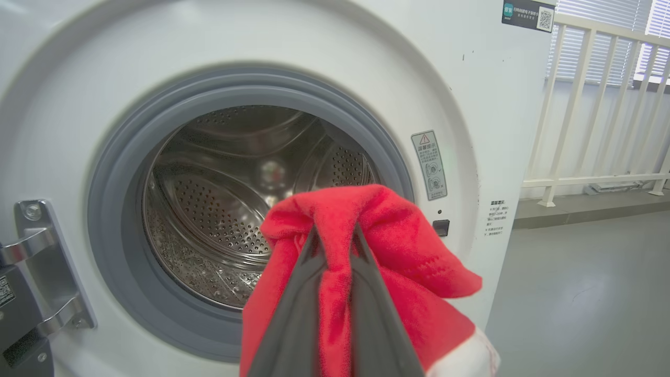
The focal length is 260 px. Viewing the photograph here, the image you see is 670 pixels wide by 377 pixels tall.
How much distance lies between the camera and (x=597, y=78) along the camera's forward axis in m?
1.397

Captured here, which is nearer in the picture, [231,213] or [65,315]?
[65,315]

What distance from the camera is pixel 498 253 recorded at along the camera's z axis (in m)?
0.330

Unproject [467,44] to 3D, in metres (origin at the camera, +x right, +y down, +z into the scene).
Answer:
(0.124, -0.150, 0.237)

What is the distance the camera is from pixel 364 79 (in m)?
0.240

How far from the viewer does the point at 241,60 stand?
214mm

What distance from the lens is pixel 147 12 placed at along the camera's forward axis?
0.188 metres

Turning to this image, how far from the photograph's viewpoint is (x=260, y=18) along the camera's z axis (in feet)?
0.676

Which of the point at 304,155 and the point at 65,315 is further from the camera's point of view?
the point at 304,155

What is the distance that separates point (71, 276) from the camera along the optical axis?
0.762ft

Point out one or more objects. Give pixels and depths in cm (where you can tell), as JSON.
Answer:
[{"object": "door hinge", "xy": [36, 262]}, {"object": "bare steel drum", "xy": [220, 178], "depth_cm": 58.9}, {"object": "garment", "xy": [408, 246], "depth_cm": 11.1}]

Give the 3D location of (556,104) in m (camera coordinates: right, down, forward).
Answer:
(1.269, -0.568, 1.426)

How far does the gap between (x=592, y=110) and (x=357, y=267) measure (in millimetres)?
2141

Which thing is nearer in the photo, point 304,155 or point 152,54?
point 152,54

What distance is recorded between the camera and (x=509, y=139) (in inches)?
10.99

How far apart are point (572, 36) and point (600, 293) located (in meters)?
1.298

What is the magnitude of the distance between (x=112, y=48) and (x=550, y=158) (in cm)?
203.5

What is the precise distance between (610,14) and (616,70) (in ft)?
1.063
